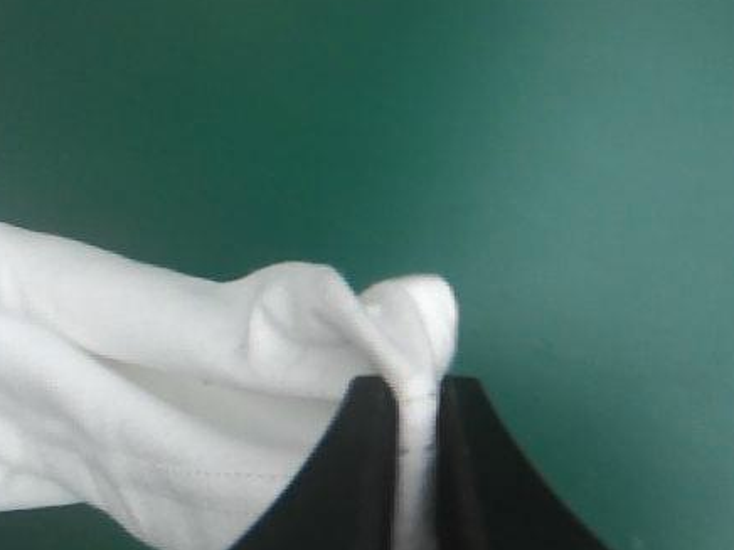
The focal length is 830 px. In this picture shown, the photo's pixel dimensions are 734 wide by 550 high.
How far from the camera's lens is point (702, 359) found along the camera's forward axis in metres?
0.280

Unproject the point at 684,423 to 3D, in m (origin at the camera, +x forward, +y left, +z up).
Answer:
(0.281, -0.107, -0.050)

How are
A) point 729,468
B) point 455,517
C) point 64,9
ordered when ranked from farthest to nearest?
point 64,9 → point 729,468 → point 455,517

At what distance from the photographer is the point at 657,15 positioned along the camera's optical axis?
0.937 ft

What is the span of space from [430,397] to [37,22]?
30.2cm

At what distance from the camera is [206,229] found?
0.325 meters

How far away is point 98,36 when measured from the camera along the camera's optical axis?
0.342 metres

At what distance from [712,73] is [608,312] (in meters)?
0.091

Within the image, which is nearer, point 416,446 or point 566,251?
point 416,446

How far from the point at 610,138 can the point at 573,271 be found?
49 mm

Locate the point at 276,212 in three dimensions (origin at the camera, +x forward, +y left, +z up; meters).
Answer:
(0.319, 0.034, 0.024)

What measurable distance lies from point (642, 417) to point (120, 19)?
0.253 metres

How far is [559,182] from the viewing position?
29.4 cm

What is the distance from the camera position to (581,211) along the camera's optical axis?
29.2 centimetres

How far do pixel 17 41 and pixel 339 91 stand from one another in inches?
5.58

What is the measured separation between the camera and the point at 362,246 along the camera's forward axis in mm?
311

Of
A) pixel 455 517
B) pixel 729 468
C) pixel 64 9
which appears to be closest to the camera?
pixel 455 517

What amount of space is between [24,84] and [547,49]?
214 mm

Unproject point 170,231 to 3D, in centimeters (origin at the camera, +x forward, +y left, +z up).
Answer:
(32.8, 7.6, 1.7)

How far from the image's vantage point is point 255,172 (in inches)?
12.68

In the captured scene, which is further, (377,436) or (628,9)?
(628,9)

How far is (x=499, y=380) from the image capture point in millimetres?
297

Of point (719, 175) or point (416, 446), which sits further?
point (719, 175)
